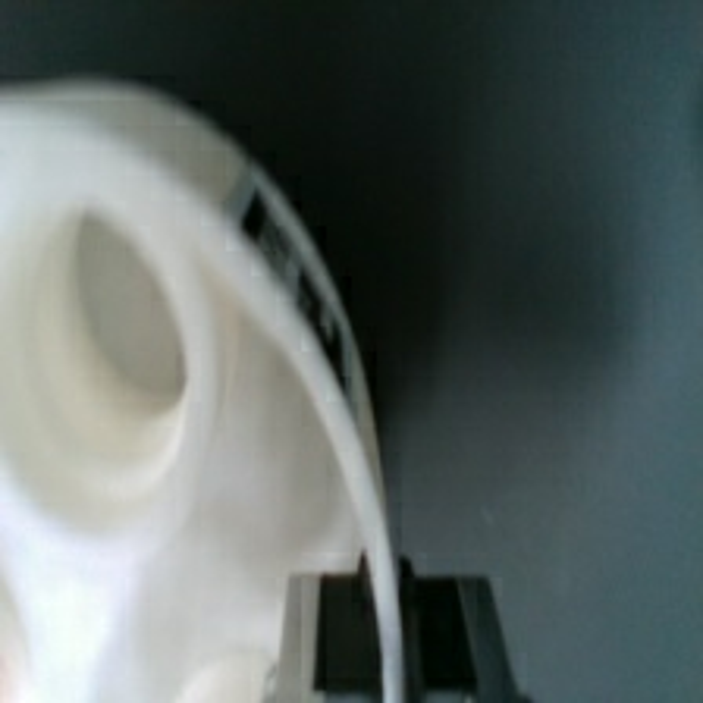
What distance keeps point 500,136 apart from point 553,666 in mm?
68

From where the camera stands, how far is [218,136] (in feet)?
0.288

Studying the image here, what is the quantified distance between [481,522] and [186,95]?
0.241ft

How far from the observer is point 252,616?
0.110 meters

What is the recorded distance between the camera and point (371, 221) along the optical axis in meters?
0.090

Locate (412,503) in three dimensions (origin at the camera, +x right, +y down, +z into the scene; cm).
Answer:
(1.2, 1.8, 10.2)

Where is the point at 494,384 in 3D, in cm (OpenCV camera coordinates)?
(2.7, 0.4, 9.8)

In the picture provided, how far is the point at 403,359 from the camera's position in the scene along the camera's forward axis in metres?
0.096

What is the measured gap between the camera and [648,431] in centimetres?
10.2

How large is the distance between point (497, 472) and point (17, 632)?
0.347 feet

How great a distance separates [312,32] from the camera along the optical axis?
0.083 m

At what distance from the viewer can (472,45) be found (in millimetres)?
85

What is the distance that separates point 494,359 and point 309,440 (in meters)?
0.040

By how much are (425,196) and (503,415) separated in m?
0.030

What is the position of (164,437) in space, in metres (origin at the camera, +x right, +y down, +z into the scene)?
(-0.040, 0.011, 0.105)

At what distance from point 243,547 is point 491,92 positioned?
73mm

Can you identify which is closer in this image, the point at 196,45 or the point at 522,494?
the point at 196,45

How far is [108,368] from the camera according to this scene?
103 mm

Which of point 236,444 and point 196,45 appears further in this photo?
point 236,444

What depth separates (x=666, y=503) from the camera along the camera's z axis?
4.14 inches
